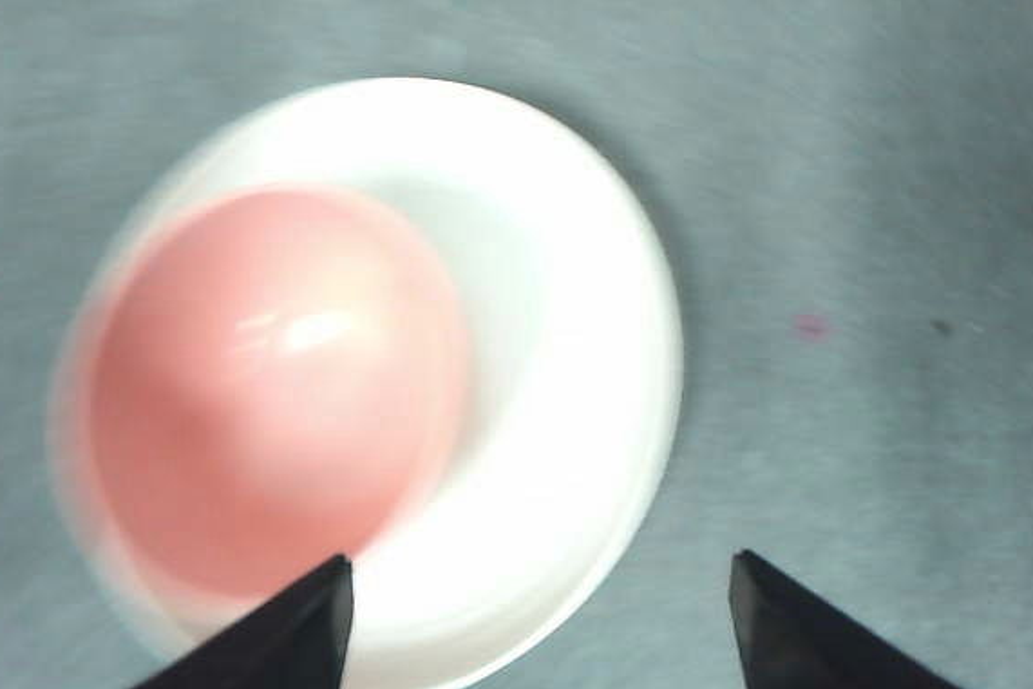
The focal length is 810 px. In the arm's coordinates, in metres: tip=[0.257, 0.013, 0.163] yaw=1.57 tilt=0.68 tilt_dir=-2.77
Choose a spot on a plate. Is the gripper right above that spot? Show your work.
Plate: at (561, 369)
Spot straight below the gripper: (666, 591)
Gap right in the image ≈ -0.030 m
Gap up in the image ≈ 0.070 m
Image right, in the arm's axes = (cos(yaw), sin(yaw)) = (cos(1.57), sin(1.57)) = (0.001, 1.000)
Image up, in the arm's axes = (-sin(yaw), cos(yaw)) = (-1.000, 0.001)
Move = gap right × image right + gap up × image up = -0.030 × (0.001, 1.000) + 0.070 × (-1.000, 0.001) = (-0.070, -0.030) m
Target = tip + move = (0.257, 0.013) + (-0.070, -0.030) = (0.187, -0.017) m
Length of the move = √((-0.070)² + (-0.030)²) = 0.076 m
Lined up (within 0.02 m)? 0.076 ≥ 0.02, so no
